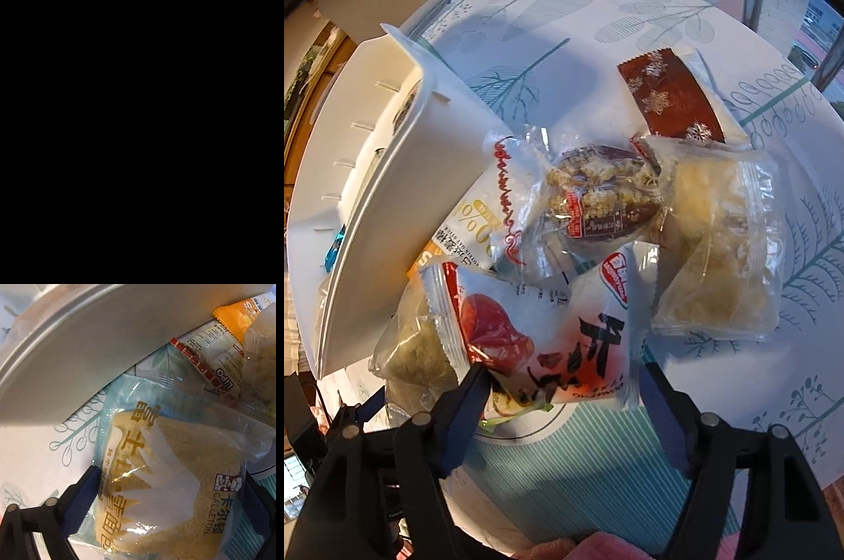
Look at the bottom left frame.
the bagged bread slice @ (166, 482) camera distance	9.2 cm.
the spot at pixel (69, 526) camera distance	6.7 cm.
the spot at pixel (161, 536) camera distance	8.4 cm.
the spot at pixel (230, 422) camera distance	9.2 cm.
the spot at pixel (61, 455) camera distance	12.3 cm.
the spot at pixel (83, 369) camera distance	7.7 cm.
